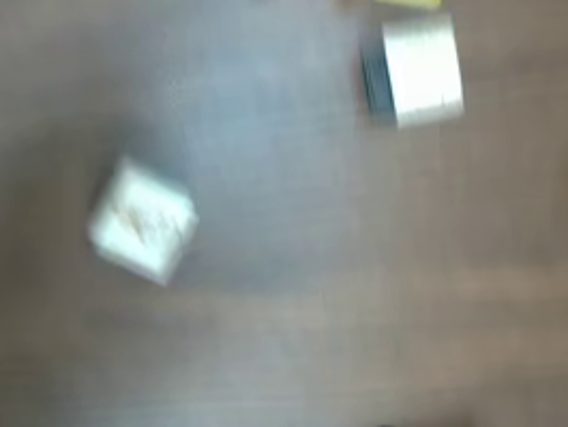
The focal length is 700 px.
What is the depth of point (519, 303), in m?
0.335
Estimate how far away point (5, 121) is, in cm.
26.9
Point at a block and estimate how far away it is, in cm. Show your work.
Location: (140, 228)
Edges: (122, 265), (164, 180)
Apparent size = √((164 - 122)² + (265 - 180)²) = 95 px
Actual size ≈ 3.5 cm
Distance from the camera = focal length · actual size / apparent size = 700 · 3.5 / 95 = 25.8 cm
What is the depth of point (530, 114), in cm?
32.6
